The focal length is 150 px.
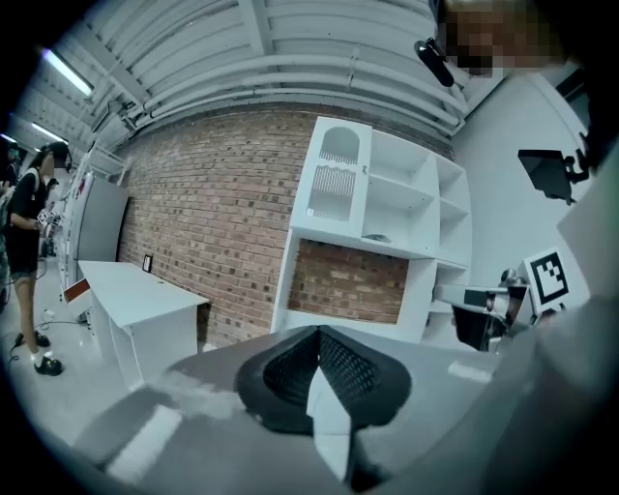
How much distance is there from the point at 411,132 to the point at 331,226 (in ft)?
4.34

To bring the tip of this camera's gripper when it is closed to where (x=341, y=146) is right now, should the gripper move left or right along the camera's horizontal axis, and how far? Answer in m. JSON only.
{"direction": "right", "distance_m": 0.136}

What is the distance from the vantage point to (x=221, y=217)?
910 millimetres

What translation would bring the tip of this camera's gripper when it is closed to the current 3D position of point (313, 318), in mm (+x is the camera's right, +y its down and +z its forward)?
(0, 334, 672)

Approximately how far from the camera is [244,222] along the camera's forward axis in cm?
90.4

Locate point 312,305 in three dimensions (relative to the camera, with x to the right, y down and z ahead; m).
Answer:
(0.003, 0.341, 0.859)

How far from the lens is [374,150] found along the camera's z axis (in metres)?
0.75

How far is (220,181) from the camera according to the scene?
0.93m

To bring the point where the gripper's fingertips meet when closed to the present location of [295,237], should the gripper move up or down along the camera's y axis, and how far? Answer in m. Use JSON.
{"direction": "up", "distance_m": 0.116}

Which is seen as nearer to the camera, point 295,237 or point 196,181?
point 295,237

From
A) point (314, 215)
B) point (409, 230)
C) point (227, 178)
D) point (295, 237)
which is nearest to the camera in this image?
point (314, 215)

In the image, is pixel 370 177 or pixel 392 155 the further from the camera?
pixel 392 155

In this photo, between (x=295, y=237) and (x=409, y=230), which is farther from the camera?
(x=409, y=230)

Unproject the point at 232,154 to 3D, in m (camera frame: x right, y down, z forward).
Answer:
(-0.630, -0.761, 0.947)

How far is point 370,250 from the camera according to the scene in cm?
79.3

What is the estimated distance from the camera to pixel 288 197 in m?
0.91

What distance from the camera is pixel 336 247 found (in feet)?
2.89

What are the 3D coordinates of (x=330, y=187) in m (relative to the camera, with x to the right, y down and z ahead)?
(0.077, -0.274, 0.600)

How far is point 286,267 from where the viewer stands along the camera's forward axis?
24.57 inches

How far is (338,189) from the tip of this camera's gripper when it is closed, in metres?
0.59

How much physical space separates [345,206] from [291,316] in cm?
65.0

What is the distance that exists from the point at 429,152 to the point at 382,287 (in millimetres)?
880

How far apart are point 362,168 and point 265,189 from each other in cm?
63.5

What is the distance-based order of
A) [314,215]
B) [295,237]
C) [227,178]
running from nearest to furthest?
[314,215] → [295,237] → [227,178]

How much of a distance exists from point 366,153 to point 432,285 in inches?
27.58

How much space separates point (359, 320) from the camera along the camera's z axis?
84.7 cm

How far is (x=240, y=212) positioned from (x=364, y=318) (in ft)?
3.51
